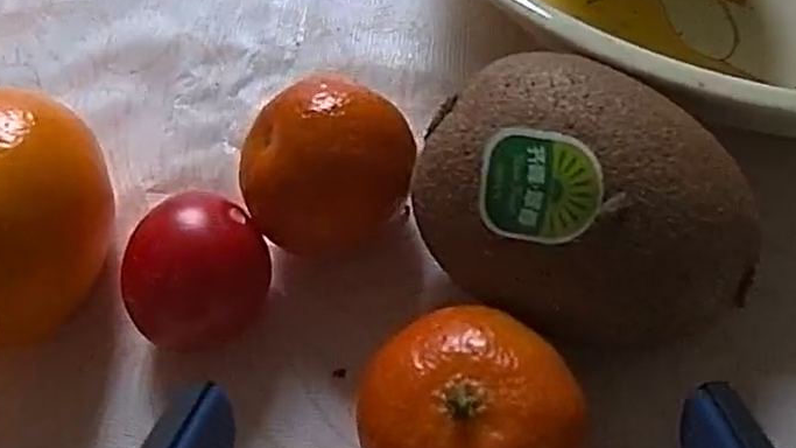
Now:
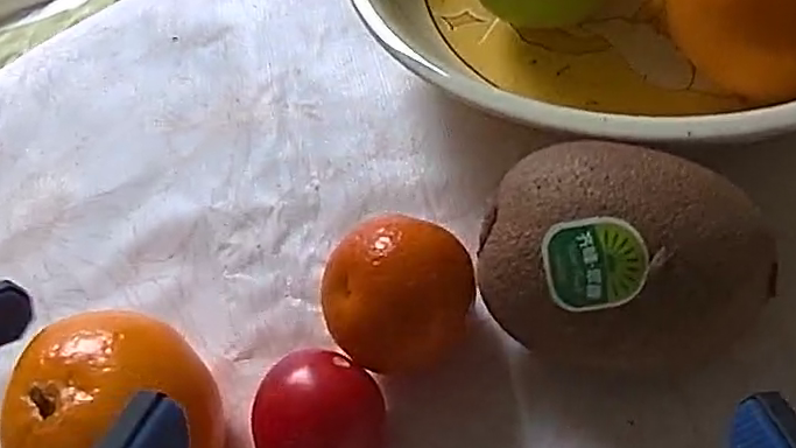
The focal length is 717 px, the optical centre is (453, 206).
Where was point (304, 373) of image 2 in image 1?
[195, 215]
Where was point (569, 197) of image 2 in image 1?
[535, 104]
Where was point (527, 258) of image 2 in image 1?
[466, 157]
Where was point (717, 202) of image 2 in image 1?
[706, 167]
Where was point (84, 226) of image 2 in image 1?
[66, 23]
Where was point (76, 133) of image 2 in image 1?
out of view
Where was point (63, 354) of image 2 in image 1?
out of view
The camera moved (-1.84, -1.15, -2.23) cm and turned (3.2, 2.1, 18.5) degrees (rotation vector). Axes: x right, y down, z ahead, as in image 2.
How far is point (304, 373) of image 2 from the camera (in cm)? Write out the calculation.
In image 1: (195, 215)
Lens distortion: too large to triangulate
Depth ≈ 15.4 cm
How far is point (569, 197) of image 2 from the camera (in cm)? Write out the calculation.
In image 1: (535, 104)
Lens distortion: small
With the camera's turn undone = (535, 104) rotated by (-3.2, -2.1, -18.5) degrees = (479, 128)
Shift in x = 479 - 569 = -90 px
Pixels from centre = 479 - 453 = 26 px
Depth = (focal length * move right - pixels from centre * move ahead) / shift = (717 * (-1.84) - 26 * (-2.23)) / (-90) = (-1319.28 - (-57.98)) / (-90) = -1261.3 / (-90) = 14.0 cm
